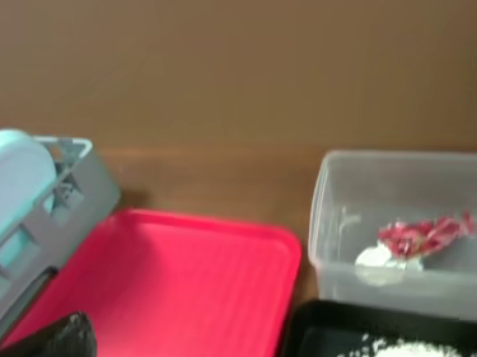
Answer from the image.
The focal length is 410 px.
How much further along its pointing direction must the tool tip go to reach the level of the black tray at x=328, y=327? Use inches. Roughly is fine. It's 11 inches.
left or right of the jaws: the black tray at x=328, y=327 Right, judging by the image.
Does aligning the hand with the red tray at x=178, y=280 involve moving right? no
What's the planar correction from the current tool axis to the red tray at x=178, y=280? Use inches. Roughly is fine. The in-plane displacement from the gripper axis to the red tray at x=178, y=280 amounts to 6 inches left and 10 inches down.
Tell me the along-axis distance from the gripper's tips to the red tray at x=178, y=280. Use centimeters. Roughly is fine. Estimated 34 centimeters.
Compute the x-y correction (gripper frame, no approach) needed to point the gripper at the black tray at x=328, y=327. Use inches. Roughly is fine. It's 1 inch to the right and 10 inches down in the gripper's frame.
